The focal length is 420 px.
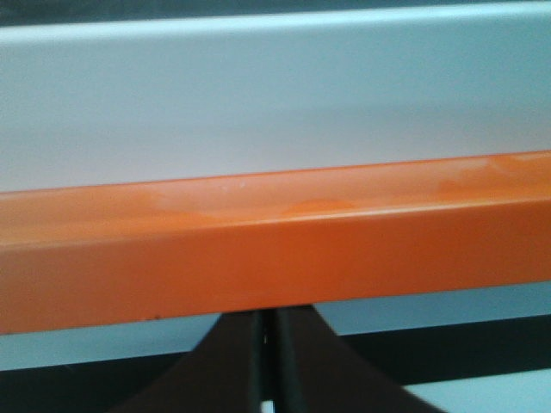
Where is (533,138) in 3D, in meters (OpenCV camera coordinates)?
(0.074, -0.014, 0.118)

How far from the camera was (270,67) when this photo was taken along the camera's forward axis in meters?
0.101

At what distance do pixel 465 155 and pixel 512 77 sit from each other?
2.3 cm

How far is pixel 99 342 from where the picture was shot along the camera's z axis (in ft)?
0.516

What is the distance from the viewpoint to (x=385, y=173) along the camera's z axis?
0.112m

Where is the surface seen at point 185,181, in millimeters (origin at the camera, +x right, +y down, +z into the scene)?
(-21, -2, 114)

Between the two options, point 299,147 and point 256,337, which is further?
point 299,147

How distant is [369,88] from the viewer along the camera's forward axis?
0.106m

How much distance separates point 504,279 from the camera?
9.8cm

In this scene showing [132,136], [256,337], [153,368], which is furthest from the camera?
[153,368]

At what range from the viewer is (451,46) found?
102mm

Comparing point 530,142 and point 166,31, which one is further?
point 530,142

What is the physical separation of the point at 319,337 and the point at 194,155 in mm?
56

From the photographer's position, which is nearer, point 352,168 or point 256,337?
point 256,337

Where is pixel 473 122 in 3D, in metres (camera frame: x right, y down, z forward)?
(0.056, -0.017, 0.114)

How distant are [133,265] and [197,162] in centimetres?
3.5

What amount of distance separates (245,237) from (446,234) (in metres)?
0.043

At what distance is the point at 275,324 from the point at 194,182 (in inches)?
1.69

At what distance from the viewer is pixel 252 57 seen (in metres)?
0.099

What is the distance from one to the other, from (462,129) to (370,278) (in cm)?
5.1

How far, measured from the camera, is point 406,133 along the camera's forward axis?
114 mm

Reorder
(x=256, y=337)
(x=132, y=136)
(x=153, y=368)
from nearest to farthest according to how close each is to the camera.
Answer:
(x=256, y=337) → (x=132, y=136) → (x=153, y=368)

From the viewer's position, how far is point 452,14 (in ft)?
0.327
